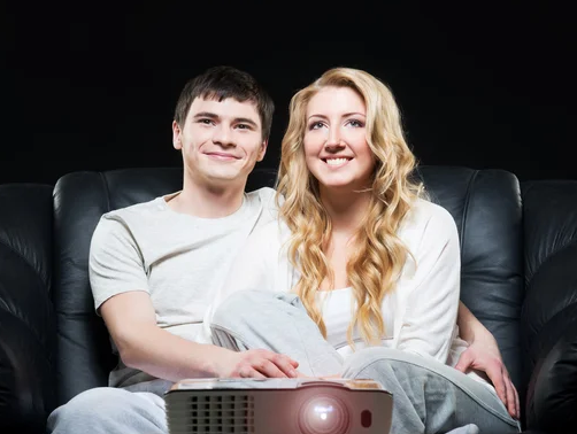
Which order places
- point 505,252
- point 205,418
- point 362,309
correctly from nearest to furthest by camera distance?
point 205,418, point 362,309, point 505,252

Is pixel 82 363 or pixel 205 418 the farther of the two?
pixel 82 363

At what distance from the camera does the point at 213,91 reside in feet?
9.41

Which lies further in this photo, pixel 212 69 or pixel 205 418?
pixel 212 69

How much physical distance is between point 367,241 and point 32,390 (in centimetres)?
87

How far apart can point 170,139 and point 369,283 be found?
1.50 m

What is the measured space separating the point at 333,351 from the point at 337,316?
1.00ft

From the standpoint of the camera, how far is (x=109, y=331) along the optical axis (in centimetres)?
266

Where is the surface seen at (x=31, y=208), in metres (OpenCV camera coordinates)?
(-0.73, -0.02, 3.07)

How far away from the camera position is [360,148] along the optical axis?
8.87ft

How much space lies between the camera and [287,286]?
2.68 m

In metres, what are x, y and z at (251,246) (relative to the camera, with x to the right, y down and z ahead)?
(-0.09, 0.07, 2.74)

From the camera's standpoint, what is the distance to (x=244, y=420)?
1.51 metres

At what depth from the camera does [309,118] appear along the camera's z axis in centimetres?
276

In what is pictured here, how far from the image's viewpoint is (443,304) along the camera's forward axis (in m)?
2.52

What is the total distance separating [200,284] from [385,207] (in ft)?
1.68

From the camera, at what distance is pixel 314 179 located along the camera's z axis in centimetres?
286

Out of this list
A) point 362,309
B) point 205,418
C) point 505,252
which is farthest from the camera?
point 505,252

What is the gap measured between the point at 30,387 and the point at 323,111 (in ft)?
3.20

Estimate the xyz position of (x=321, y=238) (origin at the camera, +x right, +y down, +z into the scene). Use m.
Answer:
(0.08, 0.05, 2.76)

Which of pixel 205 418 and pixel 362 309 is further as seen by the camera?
pixel 362 309

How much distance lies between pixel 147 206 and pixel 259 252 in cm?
38

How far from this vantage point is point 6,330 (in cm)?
251
